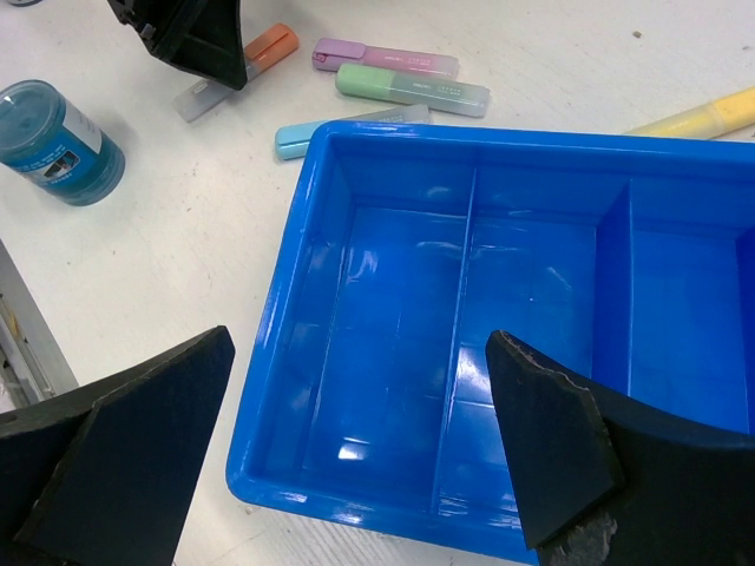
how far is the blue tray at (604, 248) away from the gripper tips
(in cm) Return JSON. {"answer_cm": 19.3}
